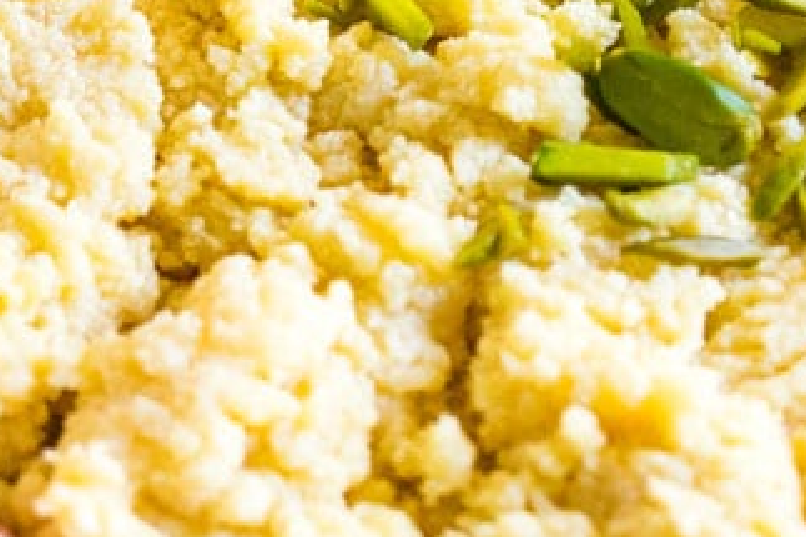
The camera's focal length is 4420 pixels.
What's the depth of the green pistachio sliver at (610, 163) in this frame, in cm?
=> 36.9 centimeters
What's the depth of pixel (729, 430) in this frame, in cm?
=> 35.1 centimeters
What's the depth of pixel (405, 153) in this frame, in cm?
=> 37.1 centimeters
